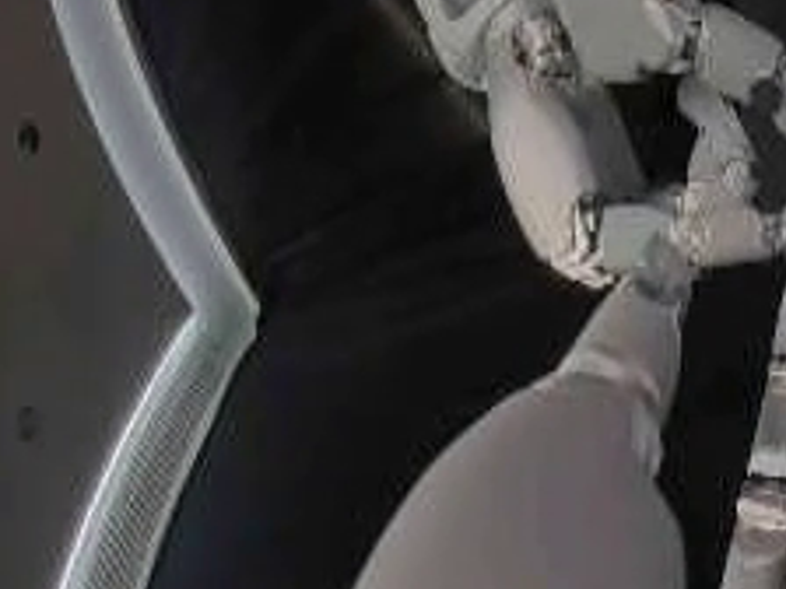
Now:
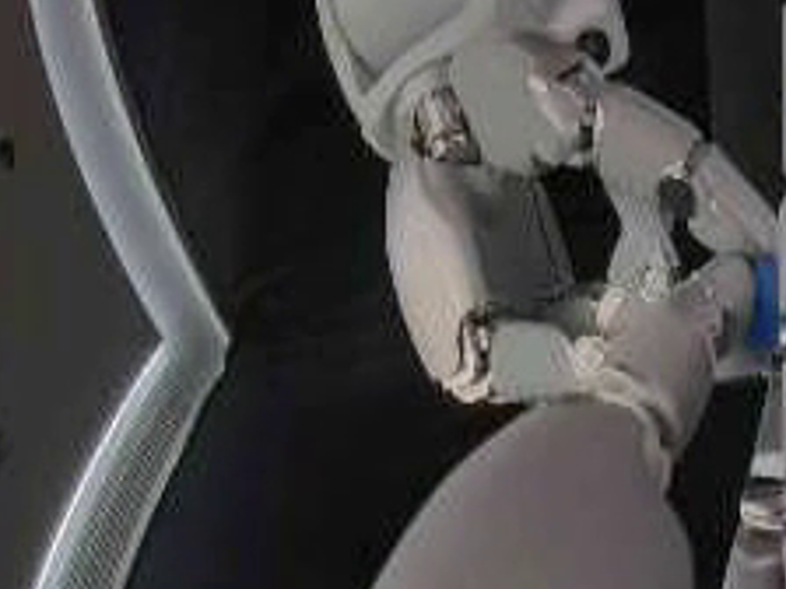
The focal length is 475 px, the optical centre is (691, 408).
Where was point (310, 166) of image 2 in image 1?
[335, 133]
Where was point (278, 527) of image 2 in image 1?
[313, 486]
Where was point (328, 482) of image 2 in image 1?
[361, 439]
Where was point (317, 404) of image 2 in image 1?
[348, 366]
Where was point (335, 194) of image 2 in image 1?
[360, 159]
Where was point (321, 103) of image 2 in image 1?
[344, 70]
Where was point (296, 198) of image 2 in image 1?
[322, 165]
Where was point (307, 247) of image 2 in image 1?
[333, 213]
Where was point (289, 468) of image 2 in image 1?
[322, 428]
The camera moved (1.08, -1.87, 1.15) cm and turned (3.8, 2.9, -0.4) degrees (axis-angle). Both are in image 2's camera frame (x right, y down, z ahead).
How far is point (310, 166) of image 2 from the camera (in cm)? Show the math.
Same point in image 1: (335, 133)
Lens distortion: too large to triangulate
Estimated depth ≈ 94.6 cm
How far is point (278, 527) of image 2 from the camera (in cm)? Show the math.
Same point in image 1: (313, 486)
Lens distortion: too large to triangulate
Estimated depth ≈ 76.9 cm
